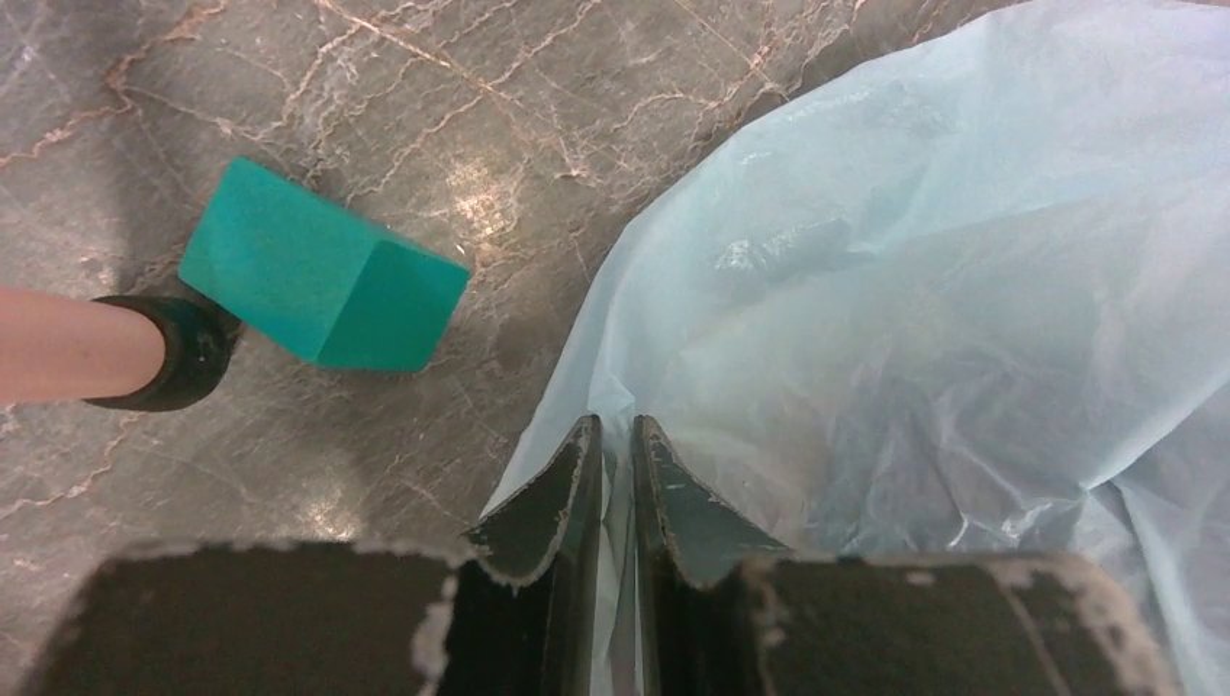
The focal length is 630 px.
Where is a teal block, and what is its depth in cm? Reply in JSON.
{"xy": [319, 283], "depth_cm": 10.8}
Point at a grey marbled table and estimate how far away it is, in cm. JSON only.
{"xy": [435, 116], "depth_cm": 12.7}
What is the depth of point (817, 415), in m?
0.168
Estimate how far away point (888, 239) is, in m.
0.169
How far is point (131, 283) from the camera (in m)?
0.112
